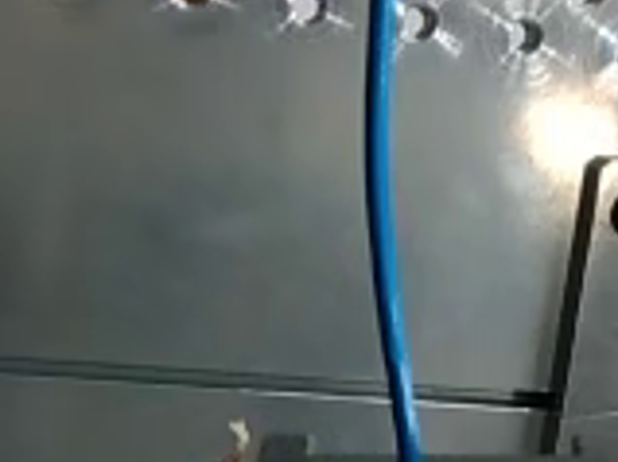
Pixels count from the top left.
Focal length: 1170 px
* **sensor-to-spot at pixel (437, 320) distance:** 22.6 cm
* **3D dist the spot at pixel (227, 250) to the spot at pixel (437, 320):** 4.3 cm
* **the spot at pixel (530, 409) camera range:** 23.1 cm
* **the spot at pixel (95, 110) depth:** 21.3 cm
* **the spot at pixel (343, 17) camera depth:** 21.4 cm
